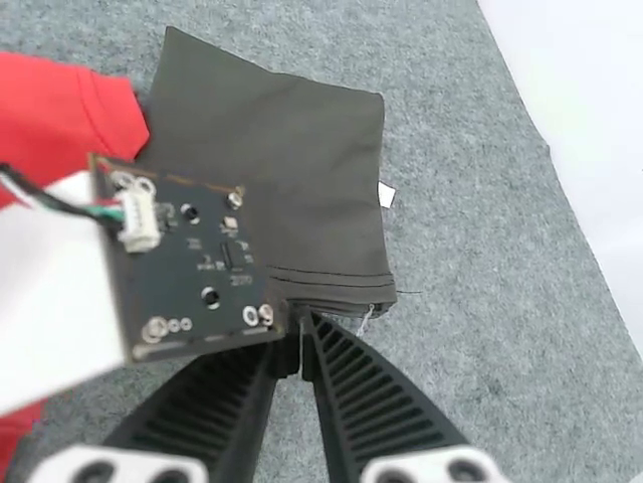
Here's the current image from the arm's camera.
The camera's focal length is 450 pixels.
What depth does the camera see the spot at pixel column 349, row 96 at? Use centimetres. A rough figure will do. 31
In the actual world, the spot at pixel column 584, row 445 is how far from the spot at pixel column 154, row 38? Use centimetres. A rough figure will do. 42
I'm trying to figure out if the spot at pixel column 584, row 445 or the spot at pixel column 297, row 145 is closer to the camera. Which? spot at pixel column 297, row 145
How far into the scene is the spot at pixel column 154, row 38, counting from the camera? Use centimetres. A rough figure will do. 29
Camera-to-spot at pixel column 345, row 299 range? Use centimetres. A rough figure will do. 25
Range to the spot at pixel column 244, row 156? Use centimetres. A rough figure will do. 26
